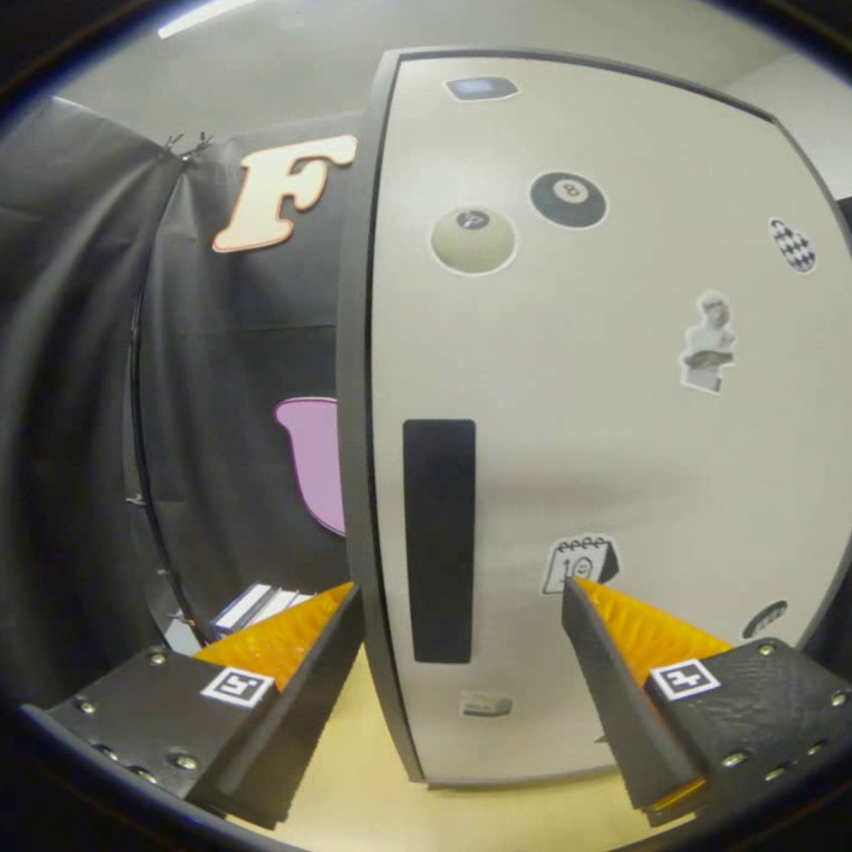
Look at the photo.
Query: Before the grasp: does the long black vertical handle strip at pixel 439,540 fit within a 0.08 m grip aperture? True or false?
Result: True.
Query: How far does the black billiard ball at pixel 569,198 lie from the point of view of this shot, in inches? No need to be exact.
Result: 7
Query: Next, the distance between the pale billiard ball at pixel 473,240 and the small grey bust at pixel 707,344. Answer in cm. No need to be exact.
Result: 14
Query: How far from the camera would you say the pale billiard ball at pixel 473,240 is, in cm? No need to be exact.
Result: 18
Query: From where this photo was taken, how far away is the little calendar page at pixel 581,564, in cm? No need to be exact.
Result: 20
